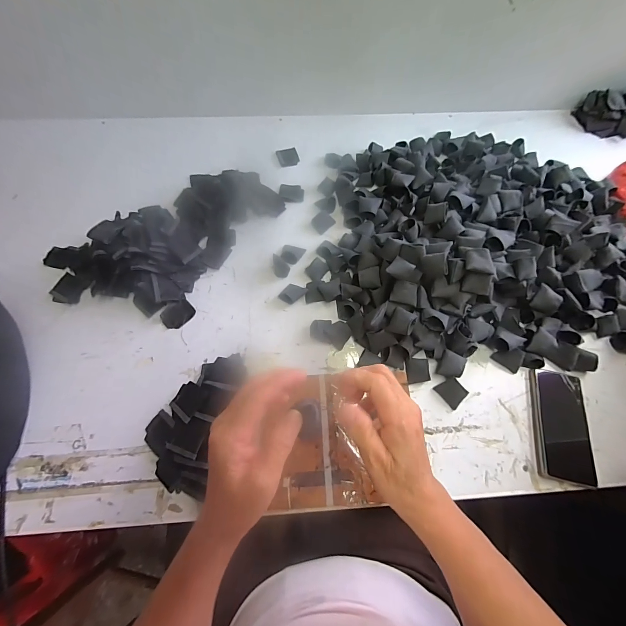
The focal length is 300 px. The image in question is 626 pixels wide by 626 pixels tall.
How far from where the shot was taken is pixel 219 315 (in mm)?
537

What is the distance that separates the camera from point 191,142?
1012mm

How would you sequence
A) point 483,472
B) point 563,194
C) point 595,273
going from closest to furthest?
point 483,472
point 595,273
point 563,194

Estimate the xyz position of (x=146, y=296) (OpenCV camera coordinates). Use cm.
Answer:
(-28.4, -2.8, 51.7)

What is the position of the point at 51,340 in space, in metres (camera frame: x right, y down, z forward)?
(-0.437, 0.046, 0.506)

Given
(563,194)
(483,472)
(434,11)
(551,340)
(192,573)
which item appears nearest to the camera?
(192,573)

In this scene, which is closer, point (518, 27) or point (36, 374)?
point (36, 374)

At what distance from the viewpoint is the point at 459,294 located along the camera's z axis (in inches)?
18.91

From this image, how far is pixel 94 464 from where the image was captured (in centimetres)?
43.0

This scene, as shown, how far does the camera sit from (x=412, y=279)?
1.612ft

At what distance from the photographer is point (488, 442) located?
0.455 meters

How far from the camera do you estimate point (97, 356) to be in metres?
0.494

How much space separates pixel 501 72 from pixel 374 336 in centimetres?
75.5

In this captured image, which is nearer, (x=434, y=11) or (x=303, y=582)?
(x=303, y=582)

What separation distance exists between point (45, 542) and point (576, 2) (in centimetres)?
179.4

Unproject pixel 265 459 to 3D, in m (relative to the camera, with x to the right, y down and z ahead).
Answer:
(-0.034, 0.105, 0.218)

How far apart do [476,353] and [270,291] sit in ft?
1.225

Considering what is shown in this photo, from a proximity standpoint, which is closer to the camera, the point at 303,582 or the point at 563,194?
the point at 303,582

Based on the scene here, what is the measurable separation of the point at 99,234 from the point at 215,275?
0.629ft

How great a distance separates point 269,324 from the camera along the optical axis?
0.532 metres

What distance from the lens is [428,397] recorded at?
18.86 inches

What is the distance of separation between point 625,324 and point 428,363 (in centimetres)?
36.7

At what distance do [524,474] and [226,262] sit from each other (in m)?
0.591
